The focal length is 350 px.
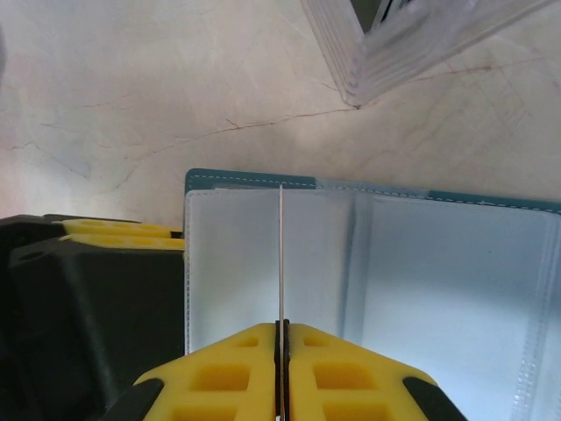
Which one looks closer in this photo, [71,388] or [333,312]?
[71,388]

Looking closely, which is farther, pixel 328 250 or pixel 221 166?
pixel 221 166

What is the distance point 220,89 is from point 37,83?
146mm

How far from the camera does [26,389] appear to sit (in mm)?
92

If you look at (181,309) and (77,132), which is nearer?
(181,309)

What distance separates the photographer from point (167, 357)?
0.11 metres

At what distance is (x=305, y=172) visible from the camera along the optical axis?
0.469 feet

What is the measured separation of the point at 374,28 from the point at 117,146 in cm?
14.7

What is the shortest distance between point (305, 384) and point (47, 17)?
250 millimetres

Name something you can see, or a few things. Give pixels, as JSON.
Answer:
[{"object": "thin credit card", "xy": [280, 254]}]

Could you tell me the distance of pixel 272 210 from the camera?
0.472 ft

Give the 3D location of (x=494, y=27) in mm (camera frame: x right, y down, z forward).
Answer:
(68, -57, 106)

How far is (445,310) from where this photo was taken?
0.409 ft

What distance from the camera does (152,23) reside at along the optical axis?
0.17m

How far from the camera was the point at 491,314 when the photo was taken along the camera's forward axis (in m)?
0.12

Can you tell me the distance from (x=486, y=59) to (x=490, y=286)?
0.245 ft

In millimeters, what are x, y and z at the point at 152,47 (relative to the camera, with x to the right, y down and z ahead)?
(-62, -82, 171)

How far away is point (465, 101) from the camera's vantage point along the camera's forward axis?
0.370ft
